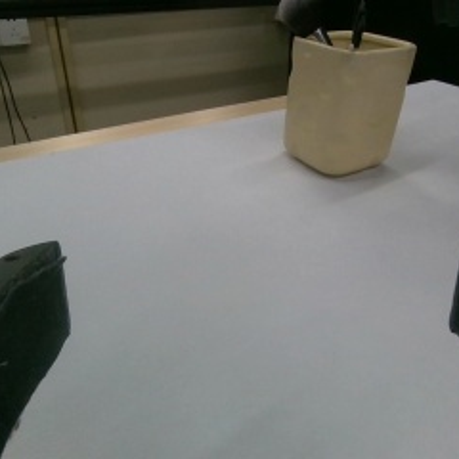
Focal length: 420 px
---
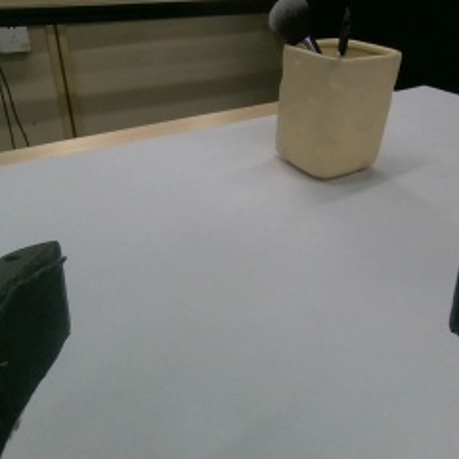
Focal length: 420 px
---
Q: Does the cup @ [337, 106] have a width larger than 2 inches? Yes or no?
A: Yes.
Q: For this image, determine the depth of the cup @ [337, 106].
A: ~13.5 inches.
